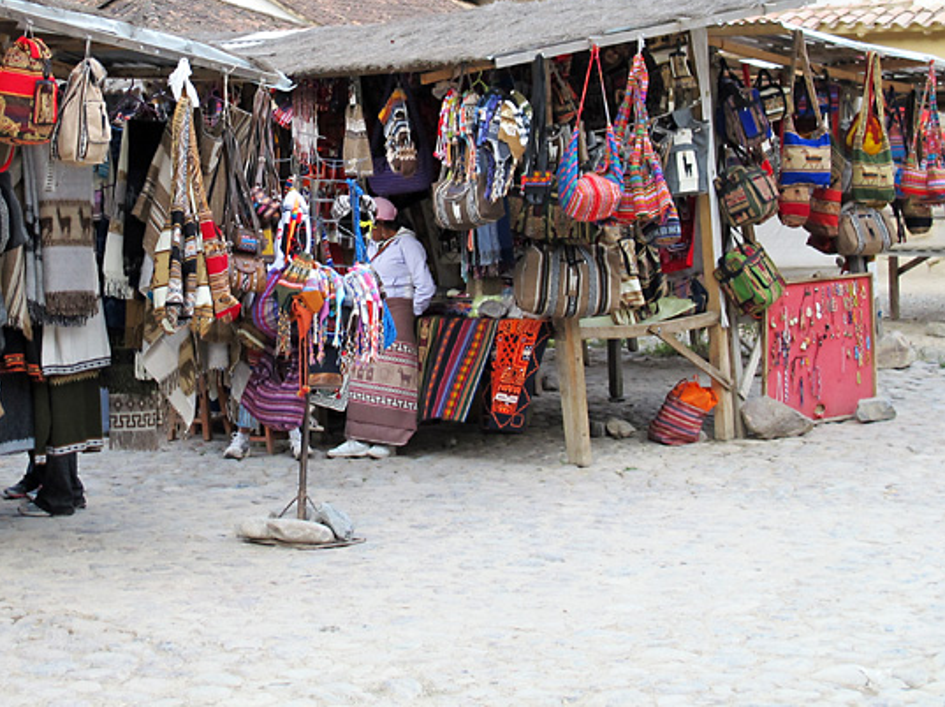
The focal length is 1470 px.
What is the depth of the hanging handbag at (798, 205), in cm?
1010.2
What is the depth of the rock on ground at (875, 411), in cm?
1033.6
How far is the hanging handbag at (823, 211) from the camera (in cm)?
1076.6
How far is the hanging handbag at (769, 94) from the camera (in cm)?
996.1
